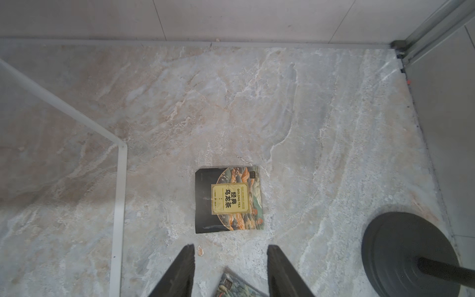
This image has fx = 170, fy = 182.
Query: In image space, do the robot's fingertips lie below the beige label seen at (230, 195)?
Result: Yes
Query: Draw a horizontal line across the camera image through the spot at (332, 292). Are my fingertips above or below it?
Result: Above
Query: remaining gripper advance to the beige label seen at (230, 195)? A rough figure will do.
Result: Around 5 in
